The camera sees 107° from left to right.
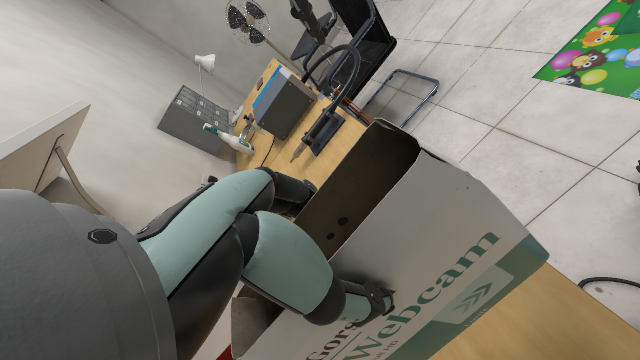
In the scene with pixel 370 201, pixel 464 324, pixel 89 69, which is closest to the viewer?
pixel 370 201

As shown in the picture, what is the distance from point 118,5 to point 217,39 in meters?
0.924

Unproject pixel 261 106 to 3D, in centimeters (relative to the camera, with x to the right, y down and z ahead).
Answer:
(-24.9, -31.3, 101.1)

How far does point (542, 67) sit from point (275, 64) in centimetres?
155.4

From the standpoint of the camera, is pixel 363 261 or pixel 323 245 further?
pixel 323 245

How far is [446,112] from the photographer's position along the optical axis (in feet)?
4.560

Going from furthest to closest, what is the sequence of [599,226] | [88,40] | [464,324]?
[88,40]
[599,226]
[464,324]

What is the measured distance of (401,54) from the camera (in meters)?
1.946

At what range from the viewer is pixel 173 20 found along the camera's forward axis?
101.89 inches

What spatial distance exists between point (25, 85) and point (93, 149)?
13.92 inches

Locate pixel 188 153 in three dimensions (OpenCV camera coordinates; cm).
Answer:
(-65.9, -13.3, 119.1)

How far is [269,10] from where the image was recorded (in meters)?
2.808

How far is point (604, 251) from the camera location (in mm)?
744

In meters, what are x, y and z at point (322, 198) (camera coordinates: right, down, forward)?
(0.002, 0.011, 0.144)

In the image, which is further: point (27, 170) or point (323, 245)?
point (27, 170)

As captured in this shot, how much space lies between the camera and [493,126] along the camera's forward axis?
45.55 inches

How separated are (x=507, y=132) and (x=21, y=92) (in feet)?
6.245

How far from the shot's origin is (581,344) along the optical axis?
244 millimetres

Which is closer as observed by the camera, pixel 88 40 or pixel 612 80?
pixel 612 80

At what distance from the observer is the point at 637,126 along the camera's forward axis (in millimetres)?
804

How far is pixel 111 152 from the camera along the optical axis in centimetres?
85.9

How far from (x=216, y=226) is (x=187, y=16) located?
11.239ft

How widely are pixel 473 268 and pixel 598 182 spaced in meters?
1.086
